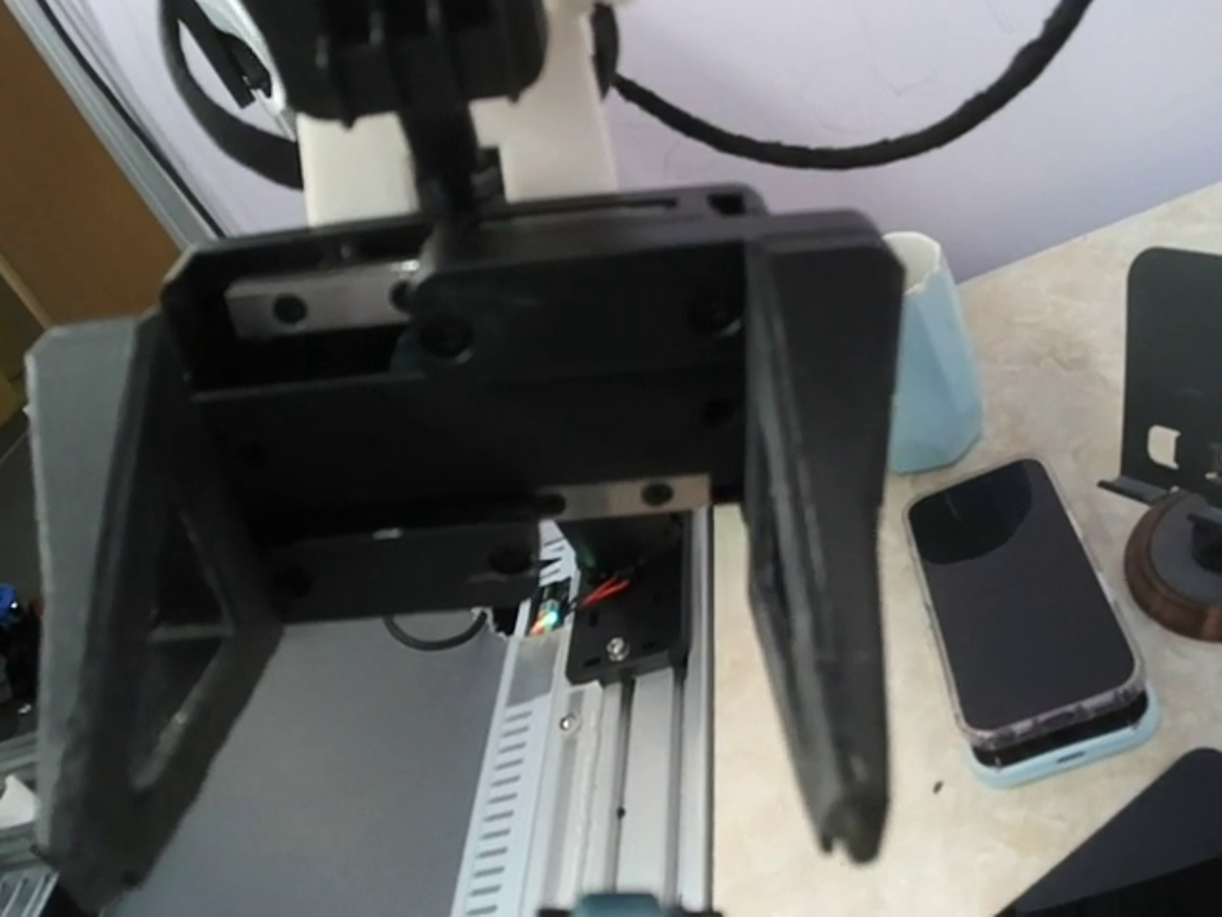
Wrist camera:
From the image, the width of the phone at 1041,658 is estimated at 2.8 in.
